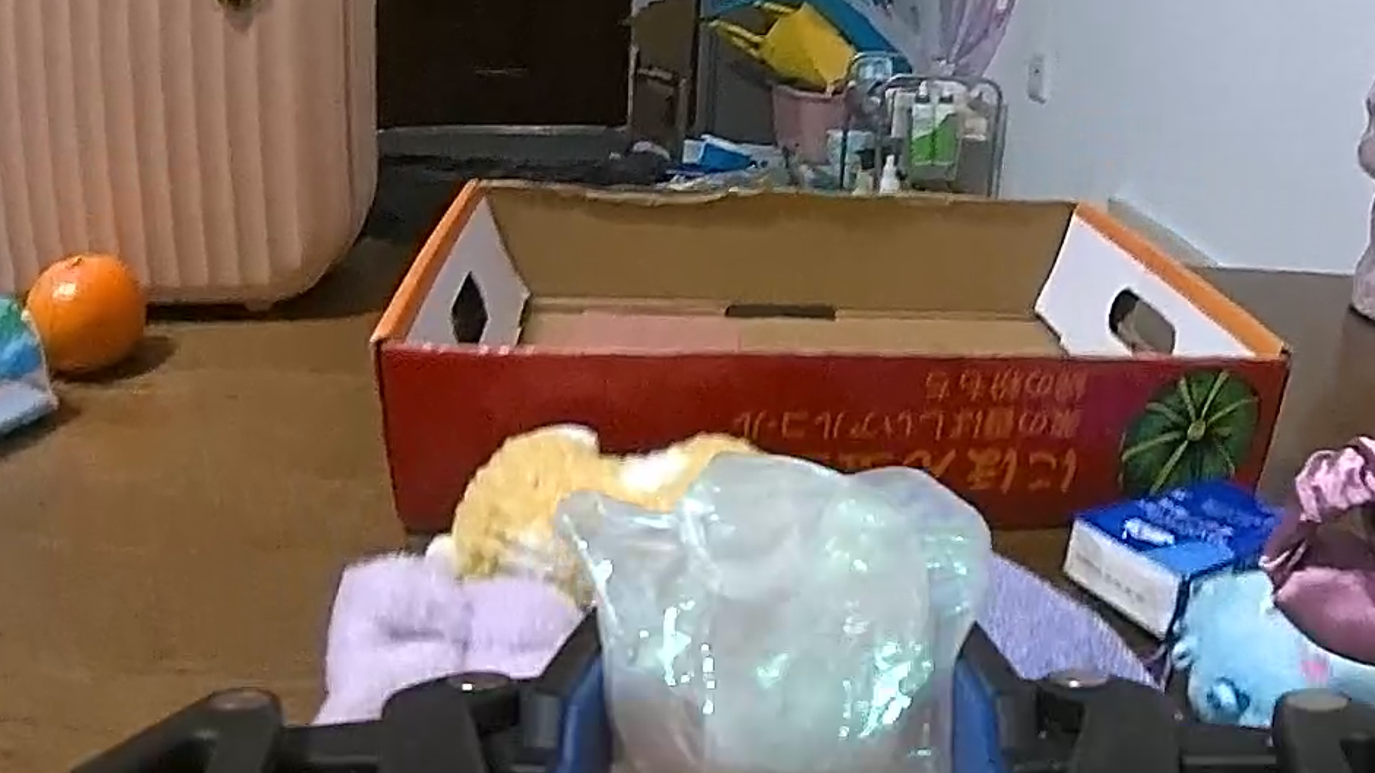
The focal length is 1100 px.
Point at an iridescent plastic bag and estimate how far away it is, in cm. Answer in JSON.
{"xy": [786, 620], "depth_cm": 12.5}
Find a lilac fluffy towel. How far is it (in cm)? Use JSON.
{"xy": [405, 620], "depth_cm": 21.8}
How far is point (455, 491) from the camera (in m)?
0.358
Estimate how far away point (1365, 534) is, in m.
0.204
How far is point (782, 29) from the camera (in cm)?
271.1
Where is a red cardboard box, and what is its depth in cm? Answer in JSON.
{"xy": [932, 317], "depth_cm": 59.5}
